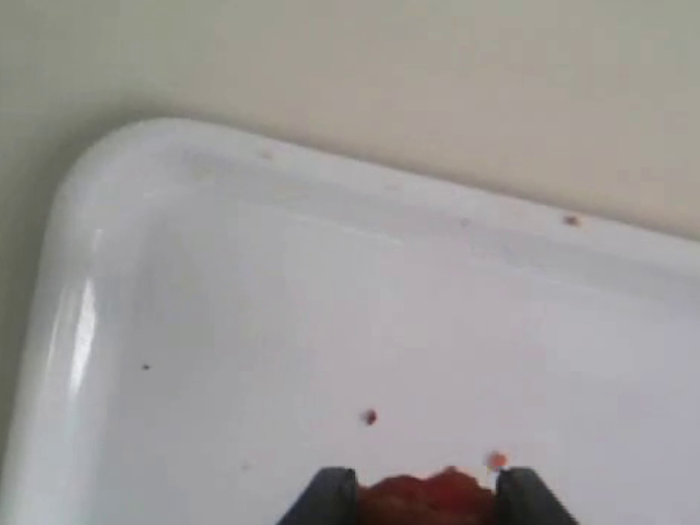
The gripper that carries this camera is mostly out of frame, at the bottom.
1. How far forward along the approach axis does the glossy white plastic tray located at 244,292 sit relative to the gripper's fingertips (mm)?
approx. 72 mm
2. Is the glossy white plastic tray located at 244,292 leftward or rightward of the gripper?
left
